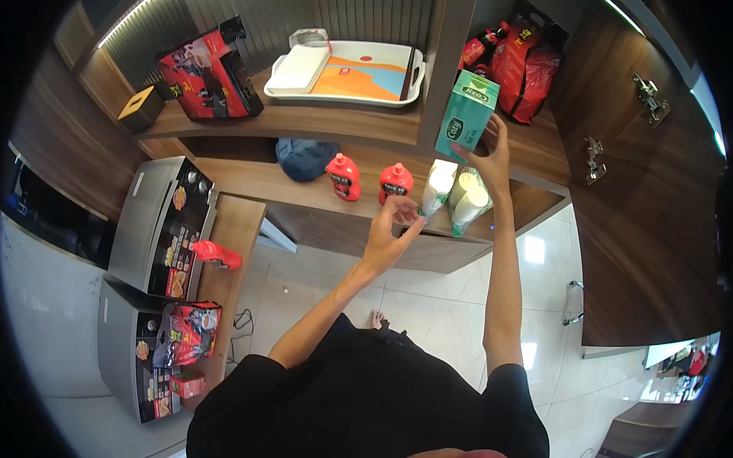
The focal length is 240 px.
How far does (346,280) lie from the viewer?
395 mm

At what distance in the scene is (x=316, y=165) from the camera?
85.2 centimetres

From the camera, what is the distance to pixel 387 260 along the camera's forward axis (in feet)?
1.261

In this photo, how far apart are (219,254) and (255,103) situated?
1.609 ft

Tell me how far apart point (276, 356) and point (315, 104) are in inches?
20.16

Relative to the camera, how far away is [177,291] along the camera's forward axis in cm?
62.3

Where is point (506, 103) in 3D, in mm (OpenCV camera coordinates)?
(319, -286, 425)

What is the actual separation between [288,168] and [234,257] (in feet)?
1.197

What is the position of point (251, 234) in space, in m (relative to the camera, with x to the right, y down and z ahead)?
(-0.439, 0.023, 0.846)

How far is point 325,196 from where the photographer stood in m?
0.908

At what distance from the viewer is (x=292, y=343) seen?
1.169ft

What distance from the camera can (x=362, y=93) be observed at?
47.6 cm

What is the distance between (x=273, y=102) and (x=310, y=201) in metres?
0.460

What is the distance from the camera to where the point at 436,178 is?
662 mm

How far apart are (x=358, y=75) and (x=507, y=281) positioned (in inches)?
21.96

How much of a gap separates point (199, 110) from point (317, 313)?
0.572m

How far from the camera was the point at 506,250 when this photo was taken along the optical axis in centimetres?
36.0

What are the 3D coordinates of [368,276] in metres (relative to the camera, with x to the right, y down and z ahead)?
(0.003, 0.077, 0.387)
